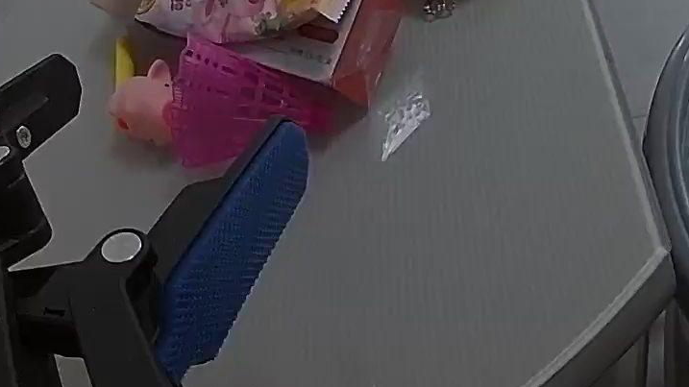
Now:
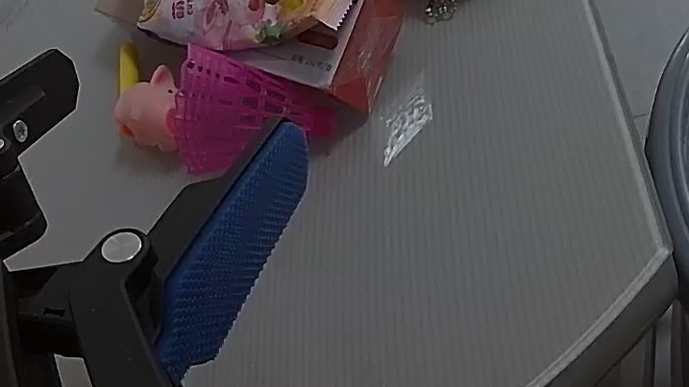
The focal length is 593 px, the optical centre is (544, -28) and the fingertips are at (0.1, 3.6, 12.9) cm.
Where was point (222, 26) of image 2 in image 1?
[221, 18]
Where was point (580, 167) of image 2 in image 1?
[584, 161]
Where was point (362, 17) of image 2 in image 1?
[362, 11]
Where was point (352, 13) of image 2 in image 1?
[352, 6]
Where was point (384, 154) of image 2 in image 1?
[382, 150]
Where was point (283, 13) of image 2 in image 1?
[283, 6]
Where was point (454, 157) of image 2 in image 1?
[451, 154]
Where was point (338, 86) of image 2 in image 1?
[338, 80]
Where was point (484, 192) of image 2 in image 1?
[485, 189]
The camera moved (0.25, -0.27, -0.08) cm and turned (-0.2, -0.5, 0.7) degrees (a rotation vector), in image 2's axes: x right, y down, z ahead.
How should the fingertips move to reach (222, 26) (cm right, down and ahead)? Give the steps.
In image 1: (221, 18)
Lens distortion: too large to triangulate
Estimated depth ≈ 23.5 cm
Right of the camera ≈ -14.3 cm
Down from the camera ≈ 2.4 cm
From the fingertips = (right, down, depth) - fingertips = (-14.3, 2.4, 23.5) - (0.1, 3.6, 12.9) = (-14.4, -1.2, 10.6) cm
Between the fingers? no
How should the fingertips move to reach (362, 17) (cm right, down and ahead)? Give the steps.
In image 1: (362, 11)
Lens distortion: small
With the camera's turn undone = (362, 11) rotated by (0.2, 0.5, -0.7) degrees = (368, 11)
Parallax in x = 368 - 362 = 6 px, too small to triangulate
Estimated depth ≈ 24.2 cm
Right of the camera ≈ -7.7 cm
Down from the camera ≈ 1.9 cm
From the fingertips = (right, down, depth) - fingertips = (-7.7, 1.9, 24.2) - (0.1, 3.6, 12.9) = (-7.8, -1.7, 11.3) cm
Between the fingers? no
